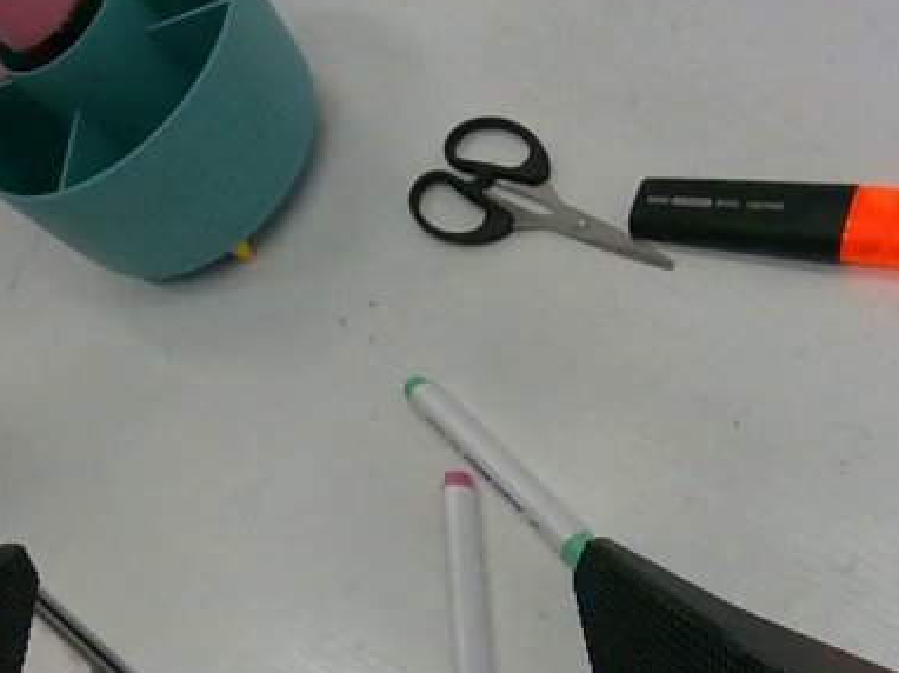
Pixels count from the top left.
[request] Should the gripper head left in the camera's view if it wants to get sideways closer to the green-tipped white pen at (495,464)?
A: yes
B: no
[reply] B
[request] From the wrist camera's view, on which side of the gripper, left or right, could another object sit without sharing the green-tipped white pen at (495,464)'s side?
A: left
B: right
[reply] A
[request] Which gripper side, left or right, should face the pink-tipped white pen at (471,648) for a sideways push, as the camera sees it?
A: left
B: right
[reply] B
